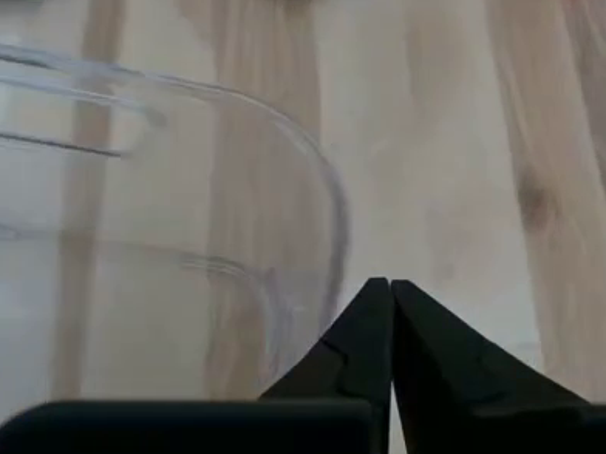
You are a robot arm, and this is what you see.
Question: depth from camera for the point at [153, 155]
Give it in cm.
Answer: 21.9 cm.

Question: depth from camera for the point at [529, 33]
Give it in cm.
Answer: 24.9 cm.

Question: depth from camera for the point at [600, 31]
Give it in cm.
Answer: 25.2 cm.

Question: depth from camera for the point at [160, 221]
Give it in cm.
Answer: 21.0 cm.

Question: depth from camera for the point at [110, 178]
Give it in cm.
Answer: 21.5 cm.

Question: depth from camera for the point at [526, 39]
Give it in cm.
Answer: 24.8 cm.

